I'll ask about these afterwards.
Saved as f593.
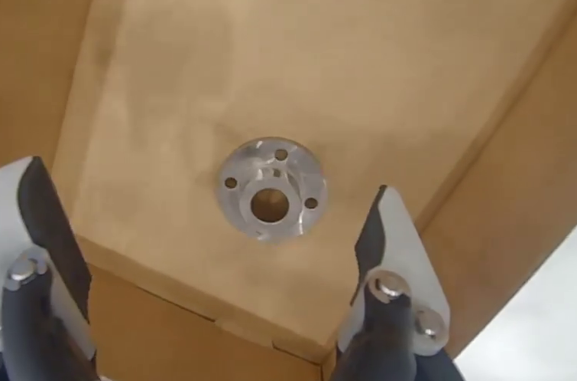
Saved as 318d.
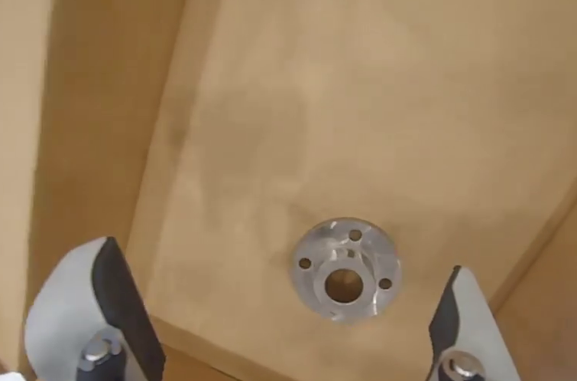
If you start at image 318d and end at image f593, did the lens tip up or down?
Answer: down
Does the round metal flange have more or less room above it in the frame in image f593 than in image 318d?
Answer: less
